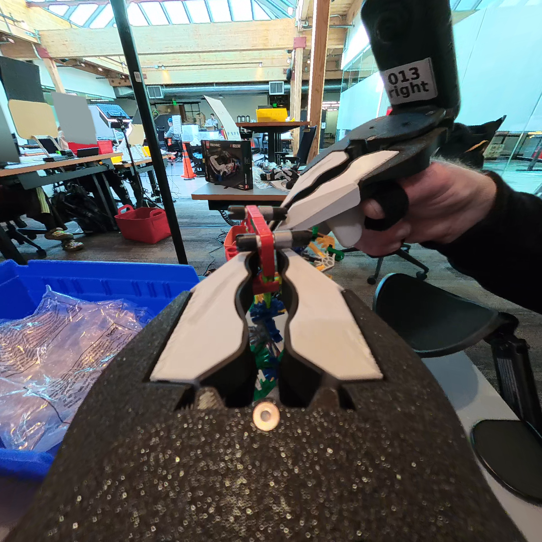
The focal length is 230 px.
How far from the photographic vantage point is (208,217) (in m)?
2.921

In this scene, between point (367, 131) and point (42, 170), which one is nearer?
point (367, 131)

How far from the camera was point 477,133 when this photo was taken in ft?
3.990

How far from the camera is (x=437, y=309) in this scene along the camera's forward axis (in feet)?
0.819

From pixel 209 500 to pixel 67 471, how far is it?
31 millimetres

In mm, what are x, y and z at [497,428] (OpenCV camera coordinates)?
(218, 151, 219)

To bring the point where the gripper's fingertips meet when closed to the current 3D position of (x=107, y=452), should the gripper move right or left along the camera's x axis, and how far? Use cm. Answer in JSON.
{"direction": "left", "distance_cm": 3.5}

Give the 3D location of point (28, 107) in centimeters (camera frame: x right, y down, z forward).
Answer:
(-170.5, -115.0, 159.8)

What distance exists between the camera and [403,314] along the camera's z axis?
25.2cm

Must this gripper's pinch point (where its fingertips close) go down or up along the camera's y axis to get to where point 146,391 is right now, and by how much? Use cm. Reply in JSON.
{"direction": "down", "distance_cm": 4.7}

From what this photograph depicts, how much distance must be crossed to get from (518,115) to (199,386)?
2.813 meters

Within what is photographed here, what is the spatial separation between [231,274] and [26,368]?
0.277m

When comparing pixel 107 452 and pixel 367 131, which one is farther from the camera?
pixel 367 131

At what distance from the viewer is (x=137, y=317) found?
30.5 centimetres

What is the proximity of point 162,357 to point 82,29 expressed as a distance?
814.7 cm

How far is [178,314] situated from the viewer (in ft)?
0.274

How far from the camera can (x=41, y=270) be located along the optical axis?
328 mm

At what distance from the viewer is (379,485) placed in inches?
1.63

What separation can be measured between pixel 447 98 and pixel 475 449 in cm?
29.7

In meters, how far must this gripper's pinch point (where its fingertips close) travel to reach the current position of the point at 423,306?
0.208

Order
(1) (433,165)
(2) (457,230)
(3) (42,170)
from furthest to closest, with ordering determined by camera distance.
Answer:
1. (3) (42,170)
2. (2) (457,230)
3. (1) (433,165)

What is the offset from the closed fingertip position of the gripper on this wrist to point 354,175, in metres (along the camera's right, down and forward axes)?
(0.057, -0.049, 0.003)

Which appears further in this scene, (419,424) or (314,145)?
(314,145)

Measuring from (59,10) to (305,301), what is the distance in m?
8.557

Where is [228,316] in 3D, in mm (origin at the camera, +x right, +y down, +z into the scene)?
(-15, 16, 83)

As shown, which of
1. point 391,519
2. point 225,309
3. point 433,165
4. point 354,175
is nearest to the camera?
point 391,519

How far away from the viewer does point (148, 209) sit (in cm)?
248.8
